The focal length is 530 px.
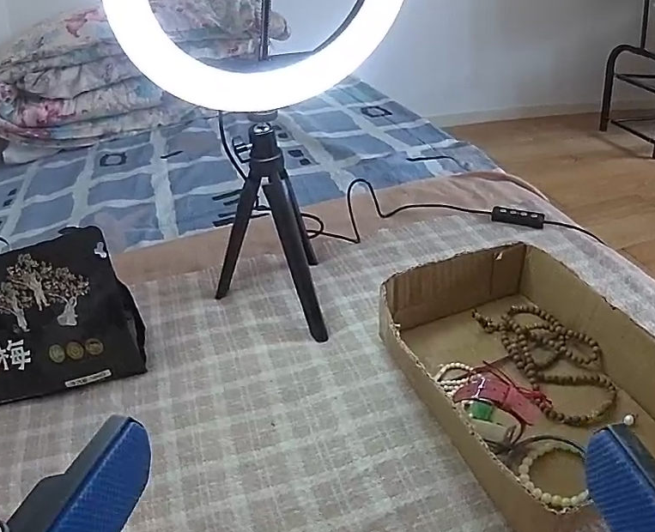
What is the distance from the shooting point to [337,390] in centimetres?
44.0

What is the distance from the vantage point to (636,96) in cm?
207.8

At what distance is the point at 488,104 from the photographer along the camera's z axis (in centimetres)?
198.5

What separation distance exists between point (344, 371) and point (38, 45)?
3.344 feet

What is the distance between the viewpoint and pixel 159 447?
398 mm

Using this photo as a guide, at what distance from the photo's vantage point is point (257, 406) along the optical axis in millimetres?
432

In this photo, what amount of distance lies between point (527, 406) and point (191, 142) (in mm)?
921

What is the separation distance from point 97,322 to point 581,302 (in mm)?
432

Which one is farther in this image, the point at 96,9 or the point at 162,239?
the point at 96,9

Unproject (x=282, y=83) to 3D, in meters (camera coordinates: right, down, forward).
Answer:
(-0.039, -0.153, 0.426)

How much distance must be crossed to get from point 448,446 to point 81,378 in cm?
33.1

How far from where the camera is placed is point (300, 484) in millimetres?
363

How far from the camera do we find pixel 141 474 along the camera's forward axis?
4.17 inches

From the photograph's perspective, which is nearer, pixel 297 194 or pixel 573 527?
pixel 573 527

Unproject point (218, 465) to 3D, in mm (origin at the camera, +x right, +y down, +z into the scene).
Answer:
(-86, 153, 382)

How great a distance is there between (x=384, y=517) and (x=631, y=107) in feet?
7.900

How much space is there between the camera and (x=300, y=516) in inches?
13.34

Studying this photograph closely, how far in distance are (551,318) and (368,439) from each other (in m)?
0.215

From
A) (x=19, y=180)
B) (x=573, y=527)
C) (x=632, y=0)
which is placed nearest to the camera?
(x=573, y=527)

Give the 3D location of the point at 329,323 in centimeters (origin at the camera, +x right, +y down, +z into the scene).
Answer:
(0.2, 5.6, 51.9)

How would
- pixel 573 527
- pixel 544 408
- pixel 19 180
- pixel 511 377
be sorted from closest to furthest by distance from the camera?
1. pixel 573 527
2. pixel 544 408
3. pixel 511 377
4. pixel 19 180

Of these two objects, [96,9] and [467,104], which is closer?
[96,9]

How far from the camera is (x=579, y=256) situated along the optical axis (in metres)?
0.576
